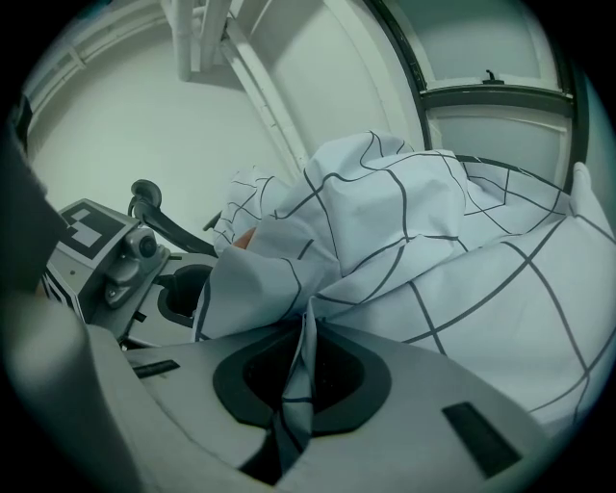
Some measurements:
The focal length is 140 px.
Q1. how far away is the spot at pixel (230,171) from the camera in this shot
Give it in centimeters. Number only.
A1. 107.0

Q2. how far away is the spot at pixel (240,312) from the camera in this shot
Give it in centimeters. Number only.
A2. 8.2

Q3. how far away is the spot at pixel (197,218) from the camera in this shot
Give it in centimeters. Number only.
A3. 102.9

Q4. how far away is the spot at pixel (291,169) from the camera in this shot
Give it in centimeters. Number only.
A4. 107.5

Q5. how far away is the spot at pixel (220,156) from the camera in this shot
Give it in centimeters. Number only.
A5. 98.8

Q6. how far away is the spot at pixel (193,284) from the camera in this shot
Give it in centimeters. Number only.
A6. 11.4

